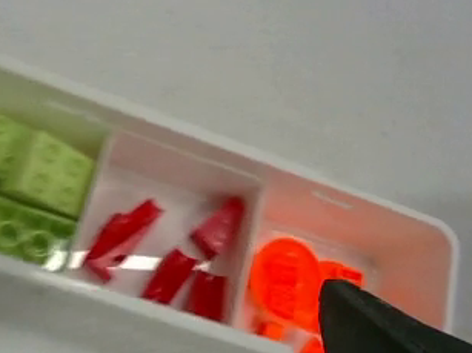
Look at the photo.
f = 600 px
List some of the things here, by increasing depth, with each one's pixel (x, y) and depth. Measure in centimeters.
1. red plastic piece: [122, 234]; 32.5 cm
2. red plastic piece: [176, 267]; 33.4 cm
3. red plastic piece: [206, 295]; 33.5 cm
4. orange plastic piece: [285, 281]; 33.9 cm
5. red plastic piece: [212, 237]; 34.1 cm

